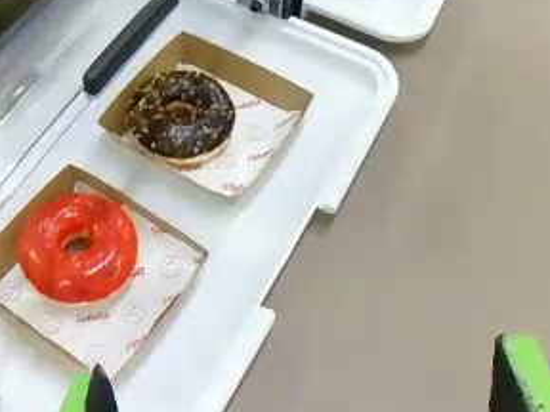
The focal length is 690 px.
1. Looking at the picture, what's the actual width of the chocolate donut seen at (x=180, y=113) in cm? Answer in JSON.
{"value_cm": 8.7}
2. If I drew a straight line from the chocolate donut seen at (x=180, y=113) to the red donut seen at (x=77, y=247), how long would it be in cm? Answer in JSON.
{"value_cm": 14.7}
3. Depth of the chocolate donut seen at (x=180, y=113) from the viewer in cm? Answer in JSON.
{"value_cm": 58.5}
